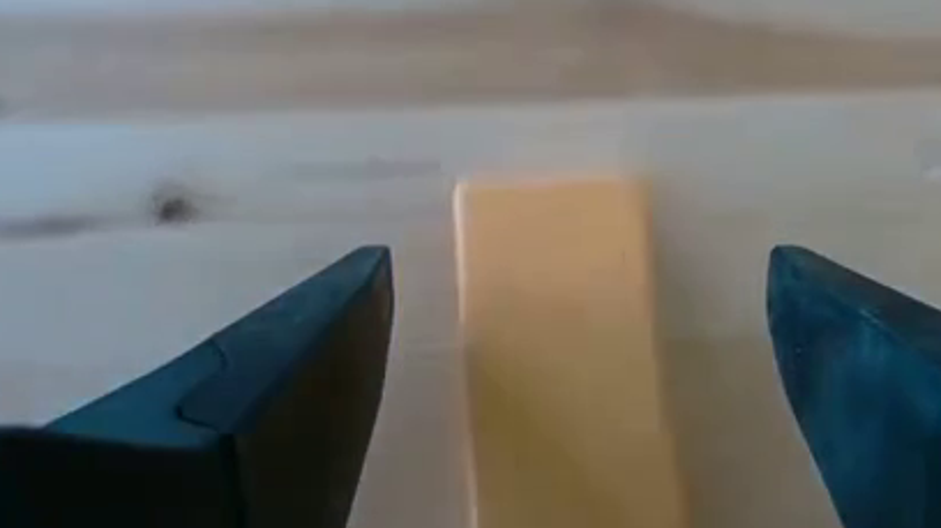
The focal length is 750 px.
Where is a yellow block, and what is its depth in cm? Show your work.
Pixel: (577, 494)
Opposite edges: (469, 379), (657, 366)
Apparent size = √((657 - 469)² + (379 - 366)²) = 188 px
Real size ≈ 3.0 cm
Depth = focal length × real size / apparent size = 750 × 3.0 / 188 = 12.0 cm
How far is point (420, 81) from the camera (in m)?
0.145
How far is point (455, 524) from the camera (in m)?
0.120
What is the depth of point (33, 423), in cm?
12.3
